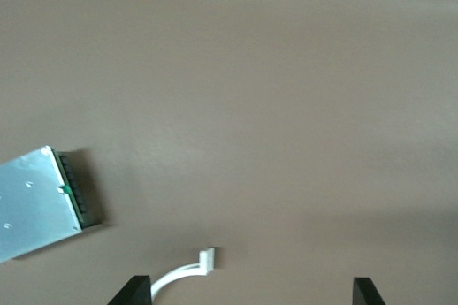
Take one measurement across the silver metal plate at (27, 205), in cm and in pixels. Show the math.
Actual span: about 9.8 cm
Edges: (8, 162), (44, 245)
Span in pixels = sqrt((44 - 8)^2 + (245 - 162)^2) = 90 px
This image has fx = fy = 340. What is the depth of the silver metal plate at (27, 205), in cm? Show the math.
Depth = focal length * actual span / span in pixels = 340 * 9.8 / 90 = 37.0 cm
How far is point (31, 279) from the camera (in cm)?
41.2
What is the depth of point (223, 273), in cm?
38.8
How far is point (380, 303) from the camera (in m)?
0.125
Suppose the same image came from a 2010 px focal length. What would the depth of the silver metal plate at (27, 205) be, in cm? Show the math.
Depth = focal length * actual span / span in pixels = 2010 * 9.8 / 90 = 218.9 cm
